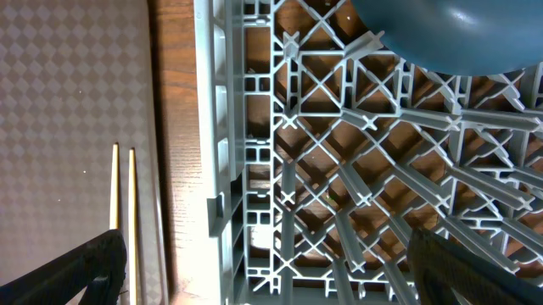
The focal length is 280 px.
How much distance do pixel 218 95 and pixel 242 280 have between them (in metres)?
0.202

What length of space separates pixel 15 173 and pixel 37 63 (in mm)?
129

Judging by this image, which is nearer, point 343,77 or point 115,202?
point 343,77

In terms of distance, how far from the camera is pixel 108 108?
286 millimetres

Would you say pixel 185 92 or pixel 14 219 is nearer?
pixel 185 92

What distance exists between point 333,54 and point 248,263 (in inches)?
9.06

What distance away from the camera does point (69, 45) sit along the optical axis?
0.906 feet

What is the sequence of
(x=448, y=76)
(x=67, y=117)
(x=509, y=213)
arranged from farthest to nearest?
1. (x=67, y=117)
2. (x=509, y=213)
3. (x=448, y=76)

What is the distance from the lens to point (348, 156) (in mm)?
278

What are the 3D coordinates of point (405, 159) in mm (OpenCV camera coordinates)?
(133, 8, 265)

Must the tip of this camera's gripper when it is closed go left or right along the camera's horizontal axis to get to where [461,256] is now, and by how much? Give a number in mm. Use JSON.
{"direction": "right", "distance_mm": 50}

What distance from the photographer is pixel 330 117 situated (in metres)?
0.264

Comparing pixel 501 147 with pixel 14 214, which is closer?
pixel 501 147

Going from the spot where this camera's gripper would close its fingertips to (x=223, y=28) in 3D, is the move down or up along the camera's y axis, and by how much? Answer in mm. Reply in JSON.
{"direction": "up", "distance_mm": 124}

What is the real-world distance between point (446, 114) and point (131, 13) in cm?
28.7

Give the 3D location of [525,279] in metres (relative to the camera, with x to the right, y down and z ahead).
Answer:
(0.269, 0.135, 0.287)

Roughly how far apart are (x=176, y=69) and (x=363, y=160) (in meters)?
0.208

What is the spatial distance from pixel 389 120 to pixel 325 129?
2.36 inches

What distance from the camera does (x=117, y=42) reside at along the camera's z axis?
0.271 m

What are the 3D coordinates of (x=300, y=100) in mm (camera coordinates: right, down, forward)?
(30, -47, 255)

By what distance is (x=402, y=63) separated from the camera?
241 millimetres

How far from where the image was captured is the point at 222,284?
21.7 centimetres

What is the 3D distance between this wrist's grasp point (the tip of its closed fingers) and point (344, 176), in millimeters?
160

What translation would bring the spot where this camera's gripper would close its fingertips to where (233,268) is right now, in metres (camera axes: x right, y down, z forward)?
(-0.033, 0.077, 0.165)

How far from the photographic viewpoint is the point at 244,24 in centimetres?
24.7

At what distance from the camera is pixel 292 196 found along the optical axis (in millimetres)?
199

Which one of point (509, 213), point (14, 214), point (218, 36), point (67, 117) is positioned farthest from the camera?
point (14, 214)
